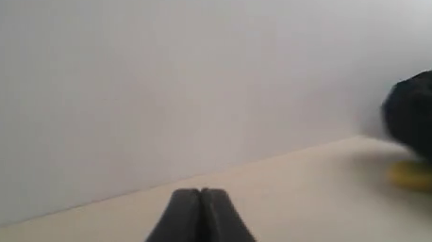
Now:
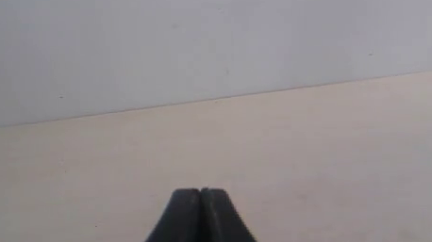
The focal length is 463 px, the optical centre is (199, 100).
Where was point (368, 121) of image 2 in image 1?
hidden
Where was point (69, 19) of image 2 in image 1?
out of view
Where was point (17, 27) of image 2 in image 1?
out of view
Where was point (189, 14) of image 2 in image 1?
[1, 135]
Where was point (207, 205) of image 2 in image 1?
on the gripper
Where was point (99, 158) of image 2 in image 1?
out of view
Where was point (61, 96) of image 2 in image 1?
out of view
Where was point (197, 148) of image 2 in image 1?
out of view
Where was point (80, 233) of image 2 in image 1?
out of view
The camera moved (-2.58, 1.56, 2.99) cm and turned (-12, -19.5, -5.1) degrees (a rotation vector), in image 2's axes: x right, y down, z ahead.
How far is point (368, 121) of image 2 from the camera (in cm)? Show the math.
Same point in image 1: hidden, so can't triangulate
Depth by eye ≈ 64.5 cm
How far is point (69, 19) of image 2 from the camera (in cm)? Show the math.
Same point in image 1: out of view, so can't triangulate
Depth by eye ≈ 63.7 cm
